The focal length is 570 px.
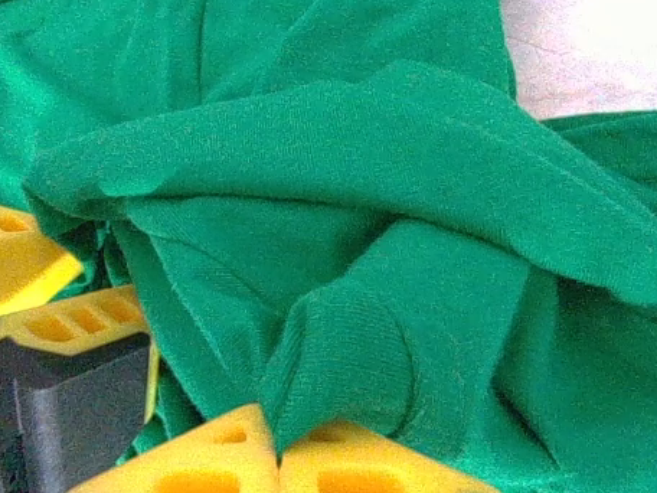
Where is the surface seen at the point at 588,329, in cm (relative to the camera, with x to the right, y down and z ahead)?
(6.2, 2.0, 14.2)

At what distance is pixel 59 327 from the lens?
133 millimetres

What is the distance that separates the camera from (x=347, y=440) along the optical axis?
79 mm

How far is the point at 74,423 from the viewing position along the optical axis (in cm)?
12.5

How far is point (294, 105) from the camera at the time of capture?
0.122m

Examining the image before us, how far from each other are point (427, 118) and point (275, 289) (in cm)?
4.8

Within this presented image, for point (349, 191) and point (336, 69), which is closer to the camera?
point (349, 191)

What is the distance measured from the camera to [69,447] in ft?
0.418

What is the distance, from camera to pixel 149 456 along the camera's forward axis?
0.072 meters

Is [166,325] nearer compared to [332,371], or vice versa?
[332,371]

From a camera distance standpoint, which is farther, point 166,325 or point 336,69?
point 336,69

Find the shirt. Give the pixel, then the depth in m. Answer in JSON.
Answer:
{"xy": [392, 165], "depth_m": 0.117}

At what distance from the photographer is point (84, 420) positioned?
0.128 meters

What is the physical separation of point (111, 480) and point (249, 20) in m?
0.207

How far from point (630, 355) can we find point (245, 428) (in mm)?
102

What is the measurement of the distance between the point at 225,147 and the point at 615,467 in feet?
0.359

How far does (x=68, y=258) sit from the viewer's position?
0.595ft

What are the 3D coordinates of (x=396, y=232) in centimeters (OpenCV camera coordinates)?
(1.4, -0.3, 11.7)
